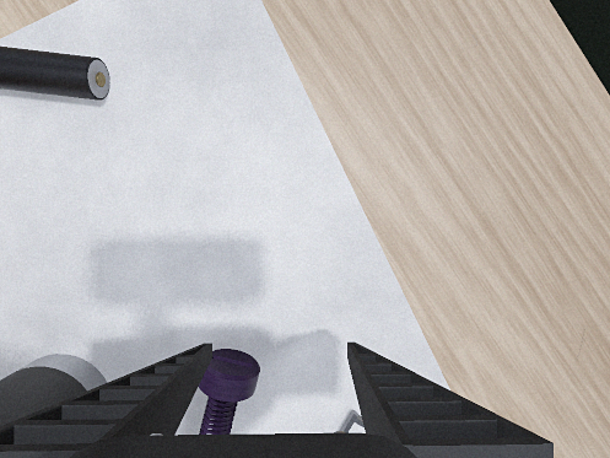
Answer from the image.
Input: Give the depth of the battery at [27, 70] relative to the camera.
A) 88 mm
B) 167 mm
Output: B)
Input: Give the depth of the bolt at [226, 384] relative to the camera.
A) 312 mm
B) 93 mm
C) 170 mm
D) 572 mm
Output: C)
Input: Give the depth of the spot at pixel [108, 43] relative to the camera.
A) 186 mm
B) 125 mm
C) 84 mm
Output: A)
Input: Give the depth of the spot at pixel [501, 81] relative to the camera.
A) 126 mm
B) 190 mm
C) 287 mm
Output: B)
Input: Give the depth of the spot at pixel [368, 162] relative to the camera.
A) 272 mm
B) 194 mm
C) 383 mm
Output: B)
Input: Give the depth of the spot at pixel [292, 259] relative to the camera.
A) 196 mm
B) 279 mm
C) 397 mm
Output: A)
